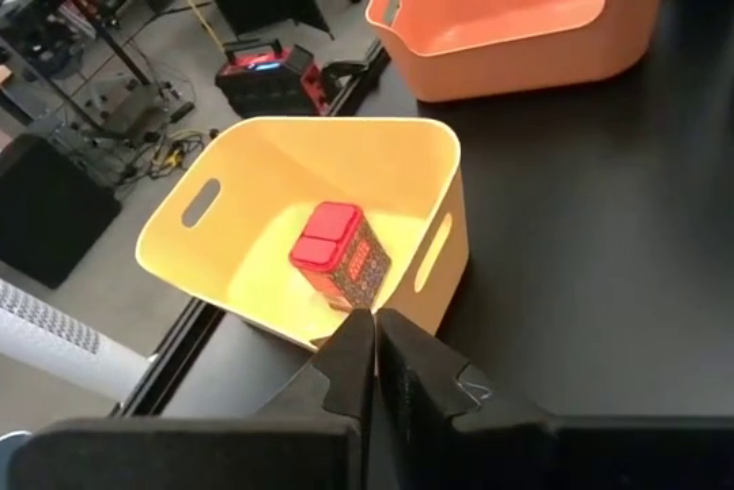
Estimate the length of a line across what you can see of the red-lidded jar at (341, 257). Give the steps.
Real span: about 6.8 cm
Edges: (313, 284), (372, 230)
Span in pixels = sqrt((372 - 313)^2 + (284 - 230)^2) = 80 px
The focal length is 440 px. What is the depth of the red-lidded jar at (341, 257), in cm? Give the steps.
Distance from the camera = focal length * real span / span in pixels = 440 * 6.8 / 80 = 37.4 cm
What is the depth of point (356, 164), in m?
0.410
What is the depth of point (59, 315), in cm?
125.6
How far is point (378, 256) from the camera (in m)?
0.393
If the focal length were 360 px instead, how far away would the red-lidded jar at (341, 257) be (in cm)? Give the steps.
Distance from the camera = focal length * real span / span in pixels = 360 * 6.8 / 80 = 30.6 cm
